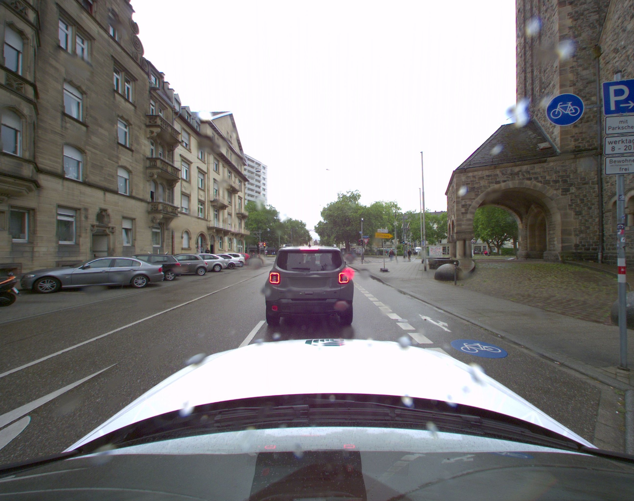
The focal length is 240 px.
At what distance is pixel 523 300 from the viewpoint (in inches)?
272

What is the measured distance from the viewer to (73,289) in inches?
398

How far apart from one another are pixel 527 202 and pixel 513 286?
12725 millimetres

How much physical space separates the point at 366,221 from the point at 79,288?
64.7m

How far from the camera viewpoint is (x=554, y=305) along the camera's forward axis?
6115mm

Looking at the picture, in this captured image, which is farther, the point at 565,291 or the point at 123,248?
the point at 123,248

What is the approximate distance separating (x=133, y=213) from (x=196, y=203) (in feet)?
32.9

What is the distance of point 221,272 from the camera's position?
19115 millimetres

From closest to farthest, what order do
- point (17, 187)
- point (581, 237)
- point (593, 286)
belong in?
point (593, 286), point (17, 187), point (581, 237)

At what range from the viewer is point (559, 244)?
562 inches

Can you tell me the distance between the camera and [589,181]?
1356 centimetres

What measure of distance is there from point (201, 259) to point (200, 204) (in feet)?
52.6

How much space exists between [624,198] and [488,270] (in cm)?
723

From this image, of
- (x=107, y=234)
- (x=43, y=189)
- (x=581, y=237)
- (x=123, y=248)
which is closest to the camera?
(x=43, y=189)

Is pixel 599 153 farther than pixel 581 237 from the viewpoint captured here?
No

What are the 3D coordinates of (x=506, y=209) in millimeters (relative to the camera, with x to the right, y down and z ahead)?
(16062, -3414, 20619)

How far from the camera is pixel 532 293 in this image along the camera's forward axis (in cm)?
764

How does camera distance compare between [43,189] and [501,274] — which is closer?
[501,274]

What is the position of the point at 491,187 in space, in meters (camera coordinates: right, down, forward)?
(11.06, -3.91, 15.41)

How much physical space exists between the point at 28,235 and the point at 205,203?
19.2 meters

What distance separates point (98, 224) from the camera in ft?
50.7

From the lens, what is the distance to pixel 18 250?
37.2 ft

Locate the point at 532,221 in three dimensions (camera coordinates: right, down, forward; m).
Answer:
(16.22, -2.09, 18.22)
